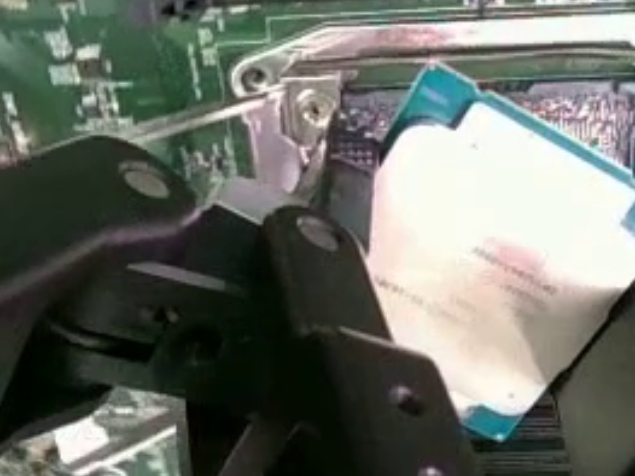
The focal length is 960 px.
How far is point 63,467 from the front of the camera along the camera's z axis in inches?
9.80

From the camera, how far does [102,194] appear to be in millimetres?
100

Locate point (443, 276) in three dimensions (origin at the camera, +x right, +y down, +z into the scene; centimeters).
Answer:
(1.9, 0.6, 14.5)

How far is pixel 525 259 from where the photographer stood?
14.3 cm

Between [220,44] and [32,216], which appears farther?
[220,44]

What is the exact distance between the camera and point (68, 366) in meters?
0.103

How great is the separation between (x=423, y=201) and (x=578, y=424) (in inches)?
1.63

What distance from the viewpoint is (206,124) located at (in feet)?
0.656

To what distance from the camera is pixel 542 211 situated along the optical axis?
140mm

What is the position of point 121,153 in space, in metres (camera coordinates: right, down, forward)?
(-0.021, -0.009, 0.109)

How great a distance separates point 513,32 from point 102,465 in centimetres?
14.8

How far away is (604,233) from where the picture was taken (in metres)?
0.141

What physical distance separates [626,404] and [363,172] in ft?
0.162

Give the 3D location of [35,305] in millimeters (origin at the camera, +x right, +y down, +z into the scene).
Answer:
(-25, 6, 89)

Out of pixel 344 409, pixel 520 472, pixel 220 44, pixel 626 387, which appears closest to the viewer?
pixel 344 409

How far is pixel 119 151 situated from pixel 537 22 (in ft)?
0.332

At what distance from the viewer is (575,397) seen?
0.481 ft

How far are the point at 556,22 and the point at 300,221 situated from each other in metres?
0.092

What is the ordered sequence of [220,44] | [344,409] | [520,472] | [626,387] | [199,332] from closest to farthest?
[344,409] → [199,332] → [626,387] → [220,44] → [520,472]

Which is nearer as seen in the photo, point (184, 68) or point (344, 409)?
point (344, 409)

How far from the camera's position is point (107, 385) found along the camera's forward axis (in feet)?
0.345
